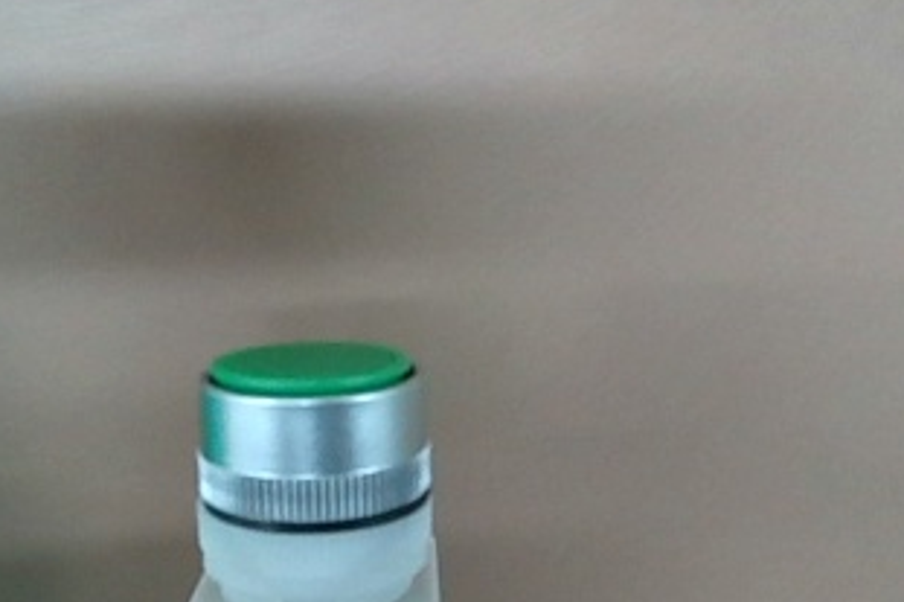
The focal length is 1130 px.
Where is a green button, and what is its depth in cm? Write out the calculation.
Location: (312, 367)
Opposite edges: (210, 369), (411, 369)
Span in pixels = 411 - 210 = 201 px
True span ≈ 2.4 cm
Depth = focal length · true span / span in pixels = 1130 · 2.4 / 201 = 13.5 cm
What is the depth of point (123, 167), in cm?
19.2
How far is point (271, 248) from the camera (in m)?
0.199
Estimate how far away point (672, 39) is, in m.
0.203
